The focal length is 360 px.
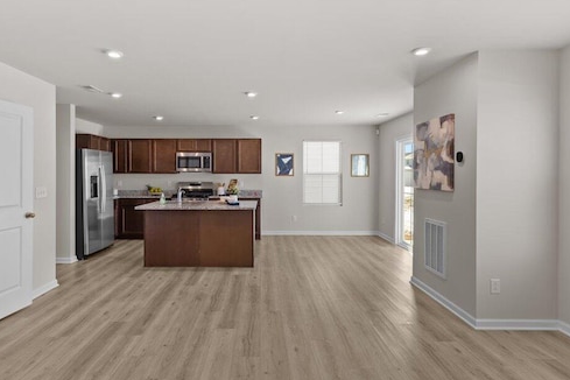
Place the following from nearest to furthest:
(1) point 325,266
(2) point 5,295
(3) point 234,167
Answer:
(2) point 5,295
(1) point 325,266
(3) point 234,167

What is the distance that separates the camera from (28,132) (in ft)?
11.7

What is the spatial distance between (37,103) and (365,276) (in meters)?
4.70

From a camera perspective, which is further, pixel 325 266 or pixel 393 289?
pixel 325 266

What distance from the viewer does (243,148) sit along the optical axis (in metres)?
7.86

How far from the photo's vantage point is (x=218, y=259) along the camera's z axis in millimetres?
5457

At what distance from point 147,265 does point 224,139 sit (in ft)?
11.4

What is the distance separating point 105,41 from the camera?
2.86m

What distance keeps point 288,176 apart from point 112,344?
572 centimetres

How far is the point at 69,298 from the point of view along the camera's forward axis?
3902 mm

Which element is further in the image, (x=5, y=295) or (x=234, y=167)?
(x=234, y=167)

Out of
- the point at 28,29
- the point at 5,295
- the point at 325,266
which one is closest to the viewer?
the point at 28,29

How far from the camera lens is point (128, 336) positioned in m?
3.04

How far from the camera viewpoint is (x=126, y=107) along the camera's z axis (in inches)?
225

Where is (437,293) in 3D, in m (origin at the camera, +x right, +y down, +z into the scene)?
(1.68, 1.14, 4.16)

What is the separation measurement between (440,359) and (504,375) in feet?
1.31

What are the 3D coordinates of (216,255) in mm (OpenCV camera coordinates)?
(-1068, 1004, 5456)

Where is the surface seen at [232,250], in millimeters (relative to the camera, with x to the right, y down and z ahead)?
(-816, 913, 5460)

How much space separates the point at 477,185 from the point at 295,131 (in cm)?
516

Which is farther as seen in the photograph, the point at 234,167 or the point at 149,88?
the point at 234,167

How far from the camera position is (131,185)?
8.00m

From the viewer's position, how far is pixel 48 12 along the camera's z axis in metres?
2.30

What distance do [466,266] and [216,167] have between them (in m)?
5.51
